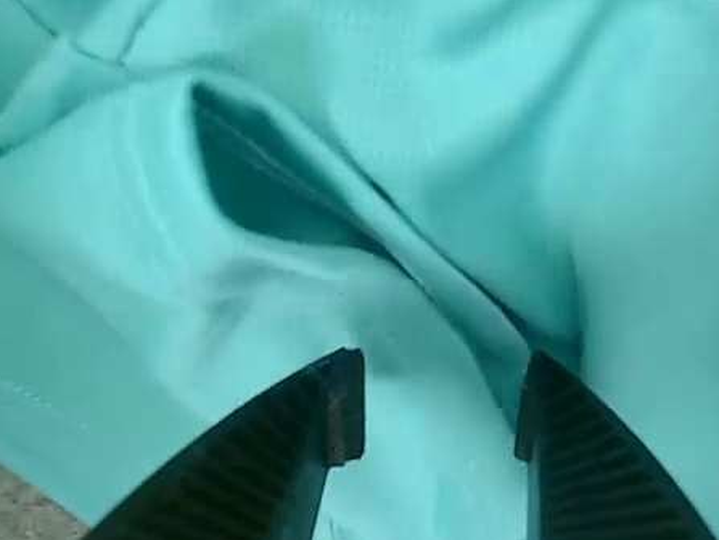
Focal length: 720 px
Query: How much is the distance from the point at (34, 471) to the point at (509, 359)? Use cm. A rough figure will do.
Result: 12
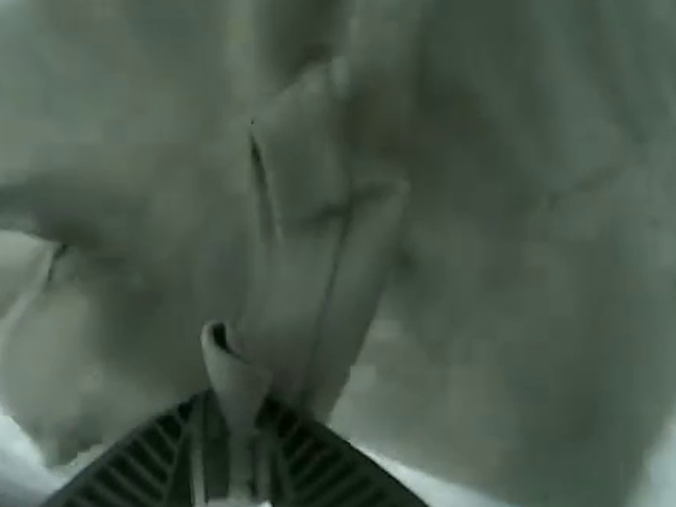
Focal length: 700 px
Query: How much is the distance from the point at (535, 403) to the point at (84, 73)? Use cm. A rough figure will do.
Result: 18
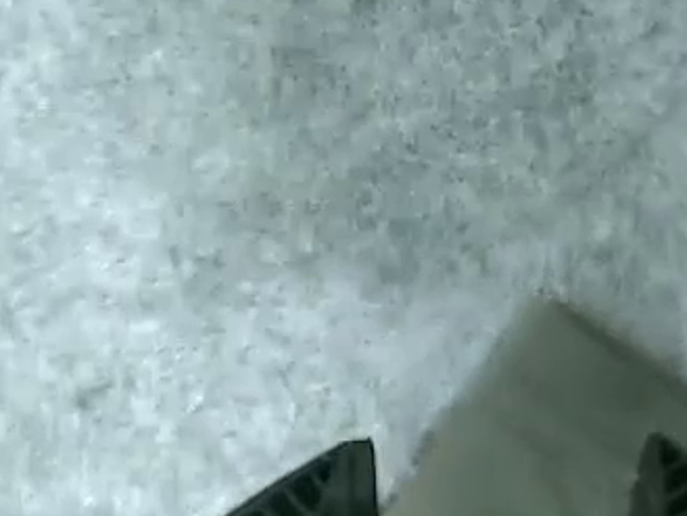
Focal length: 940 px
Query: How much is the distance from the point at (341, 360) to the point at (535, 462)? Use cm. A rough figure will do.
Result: 4
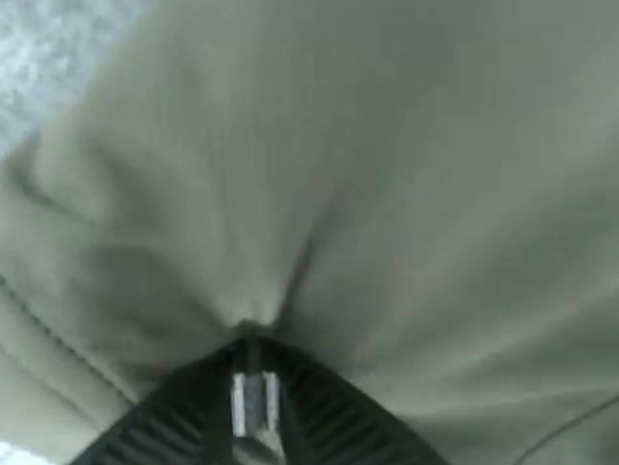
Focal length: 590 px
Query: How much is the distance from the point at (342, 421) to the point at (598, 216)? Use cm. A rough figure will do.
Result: 6
